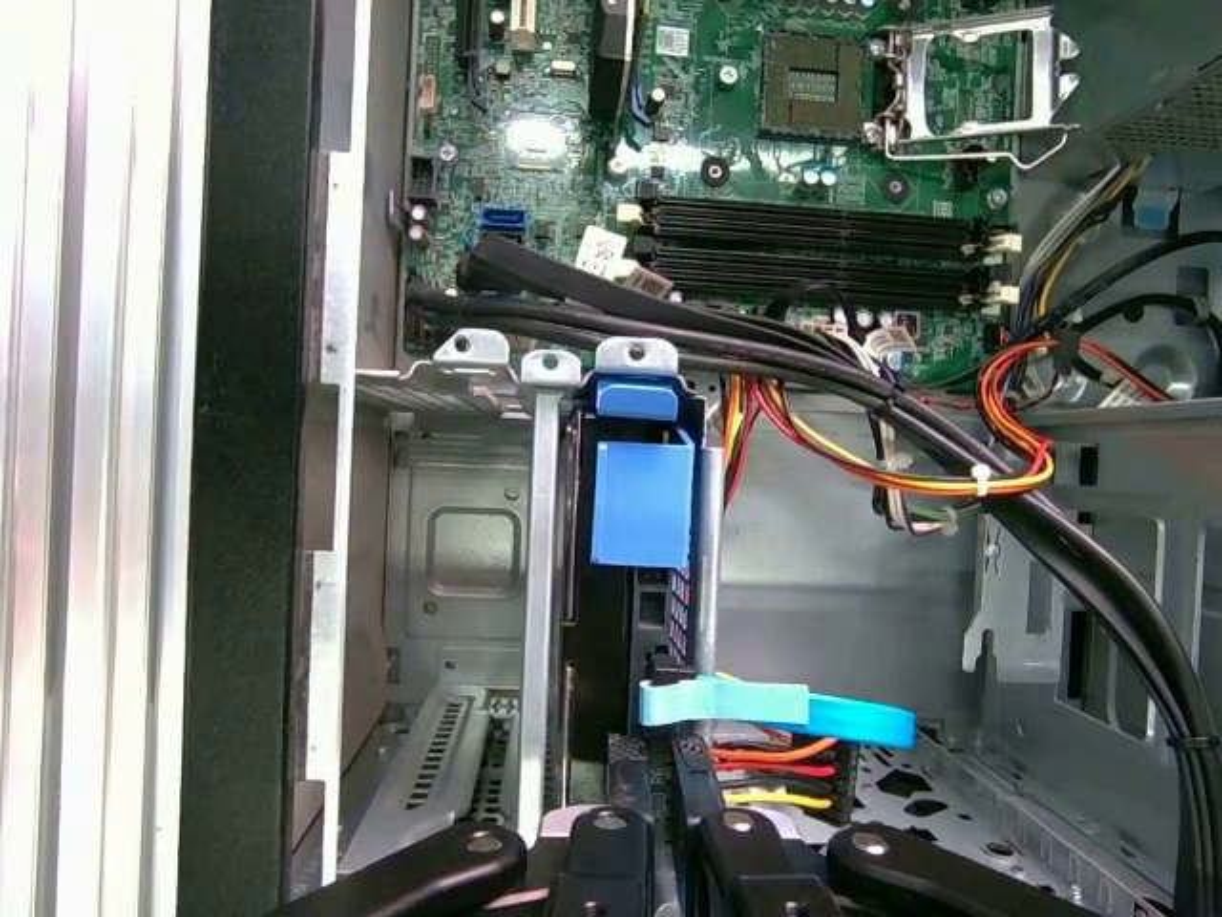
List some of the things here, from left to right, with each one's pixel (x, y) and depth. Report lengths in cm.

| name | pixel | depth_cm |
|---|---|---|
| blue plastic drive caddy | [642, 491] | 16.4 |
| black RAM slot | [697, 272] | 29.3 |
| black cable bundle | [711, 341] | 23.2 |
| green motherboard | [762, 102] | 30.1 |
| red and yellow cable | [772, 400] | 24.7 |
| light blue strap | [789, 707] | 15.5 |
| black RAM slot | [793, 228] | 29.8 |
| CPU socket | [812, 86] | 30.3 |
| red and yellow cable | [991, 392] | 27.9 |
| black cable bundle | [1186, 310] | 32.6 |

